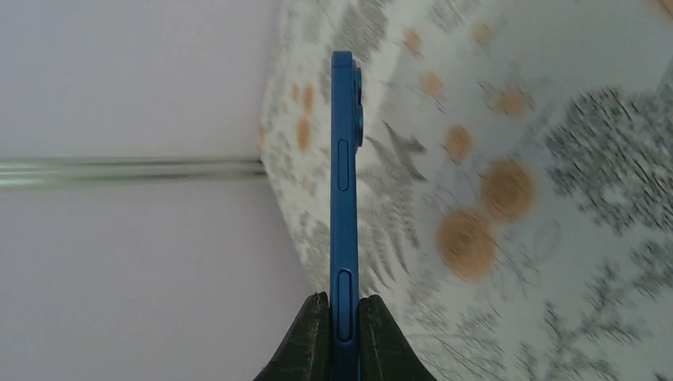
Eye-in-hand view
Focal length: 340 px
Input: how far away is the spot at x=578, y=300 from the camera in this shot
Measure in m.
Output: Roughly 0.141 m
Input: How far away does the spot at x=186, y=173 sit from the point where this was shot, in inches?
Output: Roughly 20.8 in
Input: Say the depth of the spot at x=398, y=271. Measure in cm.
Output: Roughly 24.5 cm
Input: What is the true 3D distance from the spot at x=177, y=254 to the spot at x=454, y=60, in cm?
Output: Roughly 39.4 cm
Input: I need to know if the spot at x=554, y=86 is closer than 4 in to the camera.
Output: No
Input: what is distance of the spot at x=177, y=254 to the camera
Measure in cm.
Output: Roughly 43.4 cm
